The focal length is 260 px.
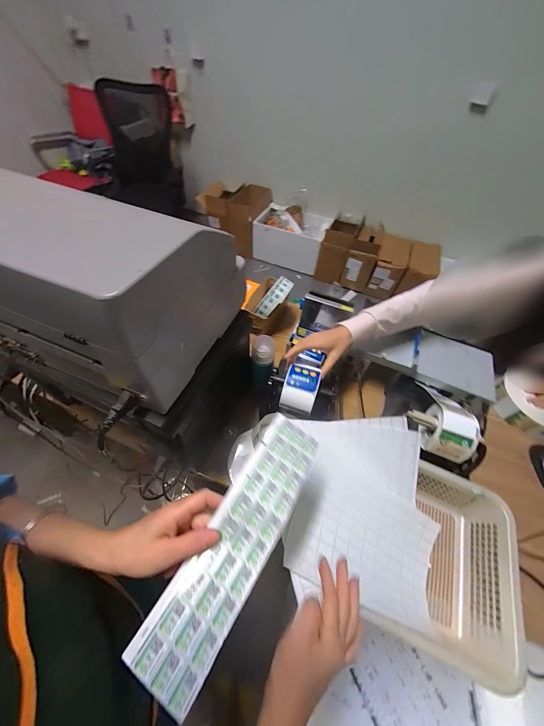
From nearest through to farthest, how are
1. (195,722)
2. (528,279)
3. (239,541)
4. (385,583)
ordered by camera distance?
(239,541)
(385,583)
(528,279)
(195,722)

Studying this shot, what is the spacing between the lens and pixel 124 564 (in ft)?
0.852

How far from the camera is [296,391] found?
498mm

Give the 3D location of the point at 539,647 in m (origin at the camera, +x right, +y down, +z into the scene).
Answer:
(0.468, 0.497, 0.458)

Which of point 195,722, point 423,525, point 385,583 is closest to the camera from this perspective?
point 385,583

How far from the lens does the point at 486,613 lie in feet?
1.381

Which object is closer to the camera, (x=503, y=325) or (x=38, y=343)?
(x=38, y=343)

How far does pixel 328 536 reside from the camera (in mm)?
435

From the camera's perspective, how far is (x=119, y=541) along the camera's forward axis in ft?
0.883

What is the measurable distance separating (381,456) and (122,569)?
1.439ft

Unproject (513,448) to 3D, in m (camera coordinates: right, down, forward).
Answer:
(0.600, 0.211, 0.650)

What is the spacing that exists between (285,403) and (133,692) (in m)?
0.457

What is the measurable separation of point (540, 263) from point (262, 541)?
0.872 metres

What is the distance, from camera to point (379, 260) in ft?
6.136

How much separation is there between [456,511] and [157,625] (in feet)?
1.848

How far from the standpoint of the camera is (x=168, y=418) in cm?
36.5

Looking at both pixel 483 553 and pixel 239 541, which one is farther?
pixel 483 553

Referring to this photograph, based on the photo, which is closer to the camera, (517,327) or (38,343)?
(38,343)

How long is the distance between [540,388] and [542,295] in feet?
0.780

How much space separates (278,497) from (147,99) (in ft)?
8.603

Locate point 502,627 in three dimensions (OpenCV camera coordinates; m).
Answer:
(0.350, 0.402, 0.398)

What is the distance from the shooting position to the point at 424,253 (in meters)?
1.912

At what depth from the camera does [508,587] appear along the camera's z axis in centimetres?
41.7
